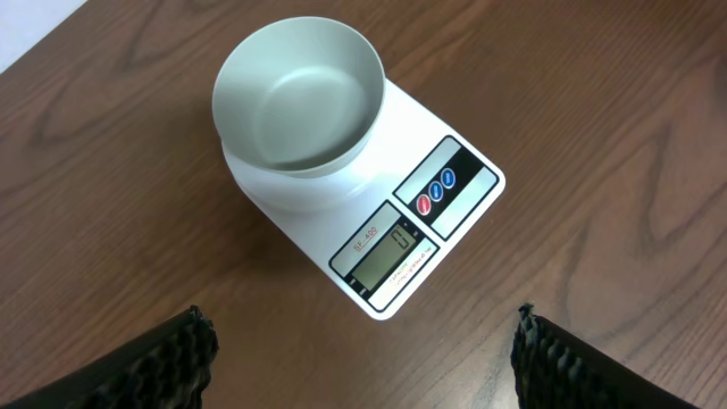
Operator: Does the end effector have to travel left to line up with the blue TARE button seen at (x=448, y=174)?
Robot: no
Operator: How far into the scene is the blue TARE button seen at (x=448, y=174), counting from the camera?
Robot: about 291 mm
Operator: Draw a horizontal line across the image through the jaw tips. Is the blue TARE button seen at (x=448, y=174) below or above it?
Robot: above
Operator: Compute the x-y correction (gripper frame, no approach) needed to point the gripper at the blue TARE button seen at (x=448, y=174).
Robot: 64 mm to the right / 35 mm down
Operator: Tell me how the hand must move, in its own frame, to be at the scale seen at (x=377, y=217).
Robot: 8 mm to the right / 63 mm down / 181 mm forward
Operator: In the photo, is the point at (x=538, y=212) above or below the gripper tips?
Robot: above
